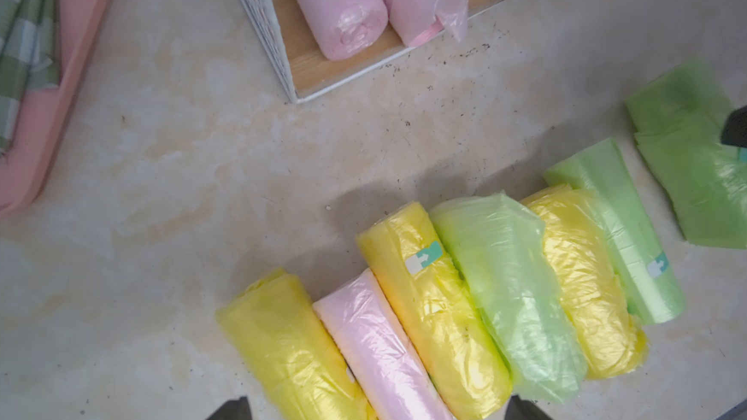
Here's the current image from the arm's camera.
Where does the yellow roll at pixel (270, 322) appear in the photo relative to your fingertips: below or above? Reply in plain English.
In the photo, the yellow roll at pixel (270, 322) is above the fingertips.
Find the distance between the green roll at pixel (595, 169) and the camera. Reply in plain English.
Approximately 0.200 m.
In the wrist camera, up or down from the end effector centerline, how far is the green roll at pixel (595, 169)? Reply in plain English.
Shift 0.043 m up to line up.
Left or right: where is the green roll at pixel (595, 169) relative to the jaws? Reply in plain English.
It's right for the green roll at pixel (595, 169).
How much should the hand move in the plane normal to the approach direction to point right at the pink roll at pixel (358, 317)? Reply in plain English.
In the gripper's own frame, pointing the fingers straight at the pink roll at pixel (358, 317) calls for a shift of 0.007 m to the left and 0.030 m down.
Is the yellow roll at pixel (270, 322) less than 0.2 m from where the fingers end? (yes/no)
yes
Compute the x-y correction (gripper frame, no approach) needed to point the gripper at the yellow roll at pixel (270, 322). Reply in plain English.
It's 0.059 m to the left and 0.026 m down in the gripper's frame.
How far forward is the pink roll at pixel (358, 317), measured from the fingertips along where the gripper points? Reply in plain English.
About 0.079 m, forward only.
